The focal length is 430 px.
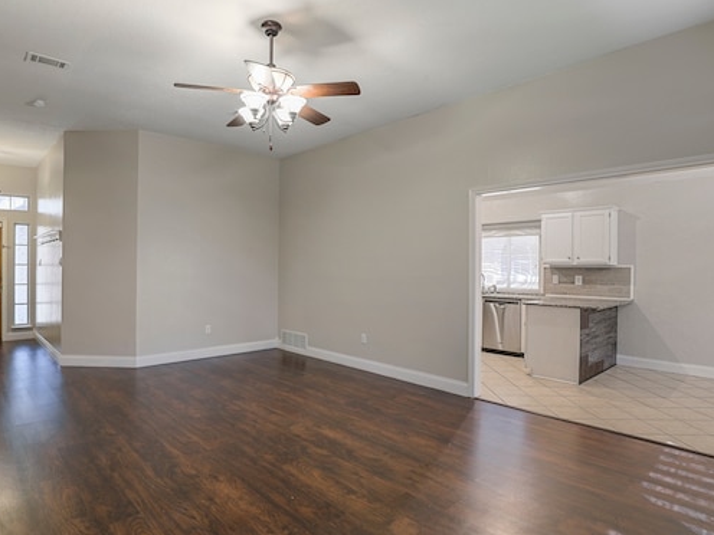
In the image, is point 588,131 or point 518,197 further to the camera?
point 518,197

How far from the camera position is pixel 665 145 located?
131 inches

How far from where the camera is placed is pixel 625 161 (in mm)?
3516

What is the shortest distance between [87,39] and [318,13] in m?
1.82

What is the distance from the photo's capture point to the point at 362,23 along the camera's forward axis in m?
3.02

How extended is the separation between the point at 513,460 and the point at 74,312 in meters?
5.29

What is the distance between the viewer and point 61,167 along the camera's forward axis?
5.43 metres

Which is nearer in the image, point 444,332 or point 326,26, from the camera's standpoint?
point 326,26

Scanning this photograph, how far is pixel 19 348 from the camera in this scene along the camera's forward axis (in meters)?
6.45

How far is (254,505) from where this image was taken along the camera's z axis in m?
2.37

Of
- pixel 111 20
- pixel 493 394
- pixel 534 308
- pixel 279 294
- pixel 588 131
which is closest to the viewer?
pixel 111 20

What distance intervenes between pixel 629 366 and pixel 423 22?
5.38m

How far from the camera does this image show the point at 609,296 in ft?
20.5

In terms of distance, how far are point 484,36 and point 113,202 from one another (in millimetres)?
4703

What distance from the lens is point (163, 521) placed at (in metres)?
2.20

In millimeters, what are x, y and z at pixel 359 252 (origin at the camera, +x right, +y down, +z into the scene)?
(19, -198, 5592)

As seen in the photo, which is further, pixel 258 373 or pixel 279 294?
pixel 279 294

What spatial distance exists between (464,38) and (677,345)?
16.2 ft

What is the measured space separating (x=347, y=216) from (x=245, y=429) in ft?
10.3

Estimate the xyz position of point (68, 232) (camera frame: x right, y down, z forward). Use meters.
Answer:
(-3.71, -0.45, 5.31)

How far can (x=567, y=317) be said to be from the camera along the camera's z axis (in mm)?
5111

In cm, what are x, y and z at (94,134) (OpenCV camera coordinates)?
(-339, -171, 533)

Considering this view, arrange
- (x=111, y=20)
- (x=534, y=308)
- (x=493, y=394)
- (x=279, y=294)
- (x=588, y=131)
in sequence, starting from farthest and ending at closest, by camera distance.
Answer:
(x=279, y=294) → (x=534, y=308) → (x=493, y=394) → (x=588, y=131) → (x=111, y=20)
